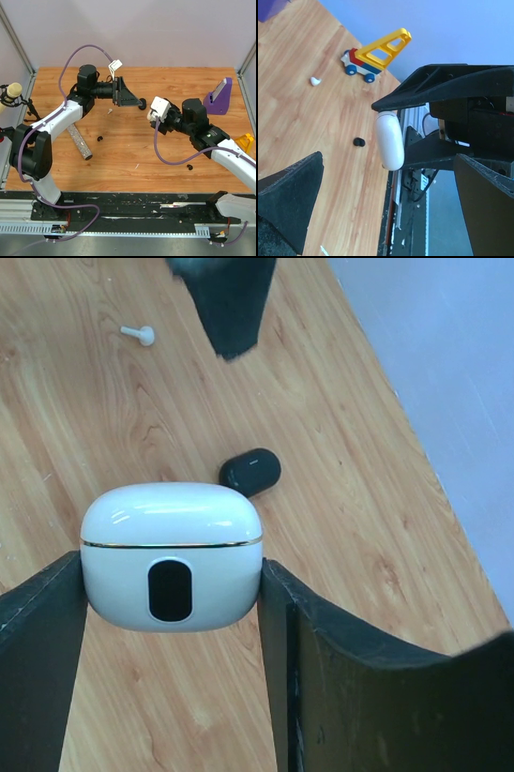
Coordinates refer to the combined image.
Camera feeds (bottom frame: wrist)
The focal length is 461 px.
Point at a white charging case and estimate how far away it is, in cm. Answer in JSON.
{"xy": [171, 520], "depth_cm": 12.6}
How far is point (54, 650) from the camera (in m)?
0.110
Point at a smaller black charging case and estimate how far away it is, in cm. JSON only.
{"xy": [250, 471], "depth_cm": 41.7}
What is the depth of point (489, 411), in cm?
49.2
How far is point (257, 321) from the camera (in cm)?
16.7
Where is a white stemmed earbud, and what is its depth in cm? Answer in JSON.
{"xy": [139, 335], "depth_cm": 41.7}
